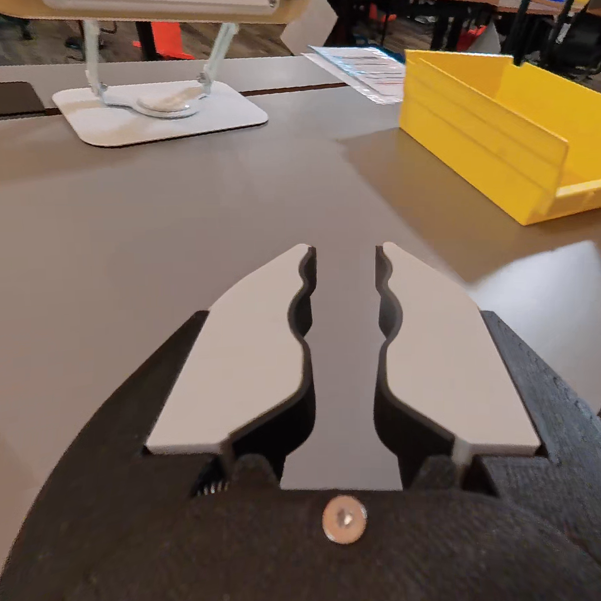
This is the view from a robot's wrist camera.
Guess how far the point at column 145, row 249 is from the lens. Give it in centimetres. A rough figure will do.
31 centimetres
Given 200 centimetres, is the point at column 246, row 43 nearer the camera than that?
no
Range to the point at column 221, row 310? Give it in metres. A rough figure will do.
0.10 metres
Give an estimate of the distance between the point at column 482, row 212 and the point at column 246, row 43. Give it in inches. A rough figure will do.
147 inches
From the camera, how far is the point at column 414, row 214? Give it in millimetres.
371 millimetres
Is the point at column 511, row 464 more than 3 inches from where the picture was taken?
no
